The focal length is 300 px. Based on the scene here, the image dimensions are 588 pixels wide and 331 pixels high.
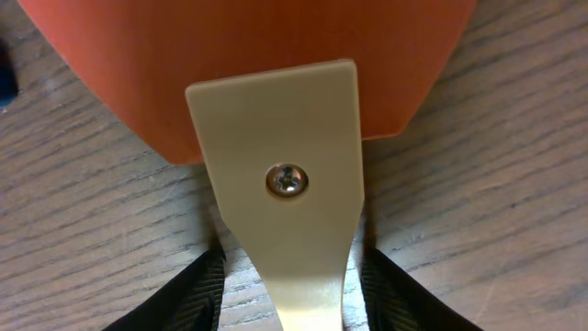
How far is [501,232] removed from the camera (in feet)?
0.297

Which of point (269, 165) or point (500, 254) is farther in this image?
point (500, 254)

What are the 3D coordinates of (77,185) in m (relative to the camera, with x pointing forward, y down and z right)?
(0.086, 0.006, -0.062)

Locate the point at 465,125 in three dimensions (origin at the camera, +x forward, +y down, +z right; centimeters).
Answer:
(7.7, -1.0, 4.5)

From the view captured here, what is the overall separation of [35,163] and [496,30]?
0.408ft

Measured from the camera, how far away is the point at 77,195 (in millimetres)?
87

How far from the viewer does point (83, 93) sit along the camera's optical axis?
0.246ft

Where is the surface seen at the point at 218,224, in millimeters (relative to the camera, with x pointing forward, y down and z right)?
(91, 18, -22)

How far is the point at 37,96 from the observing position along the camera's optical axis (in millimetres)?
76

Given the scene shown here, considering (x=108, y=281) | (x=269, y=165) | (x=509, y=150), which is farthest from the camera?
(x=108, y=281)

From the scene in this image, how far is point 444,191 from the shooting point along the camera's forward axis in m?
0.085

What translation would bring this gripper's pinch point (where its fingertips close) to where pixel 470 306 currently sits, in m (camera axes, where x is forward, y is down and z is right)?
(0.008, 0.015, 0.063)

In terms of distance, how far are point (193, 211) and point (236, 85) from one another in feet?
0.169

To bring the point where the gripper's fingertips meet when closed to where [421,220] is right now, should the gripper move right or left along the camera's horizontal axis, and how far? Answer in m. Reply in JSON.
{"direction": "right", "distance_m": 0.039}

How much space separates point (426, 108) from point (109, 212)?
9.5 cm

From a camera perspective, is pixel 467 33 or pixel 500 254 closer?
pixel 467 33

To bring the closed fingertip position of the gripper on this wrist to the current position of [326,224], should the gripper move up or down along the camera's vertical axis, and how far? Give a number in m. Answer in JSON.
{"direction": "up", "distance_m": 0.022}

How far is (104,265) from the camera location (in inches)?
3.86

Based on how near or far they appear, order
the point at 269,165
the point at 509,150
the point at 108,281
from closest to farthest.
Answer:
1. the point at 269,165
2. the point at 509,150
3. the point at 108,281

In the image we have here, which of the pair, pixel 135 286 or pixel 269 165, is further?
pixel 135 286

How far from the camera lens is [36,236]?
9.4cm

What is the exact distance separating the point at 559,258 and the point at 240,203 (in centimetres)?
10.4

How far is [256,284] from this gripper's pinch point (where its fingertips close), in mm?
14

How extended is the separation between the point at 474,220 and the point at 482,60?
46mm

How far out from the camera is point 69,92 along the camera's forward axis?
2.96 inches

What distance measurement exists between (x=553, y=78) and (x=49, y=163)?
0.442 ft

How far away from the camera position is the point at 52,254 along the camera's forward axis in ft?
0.316
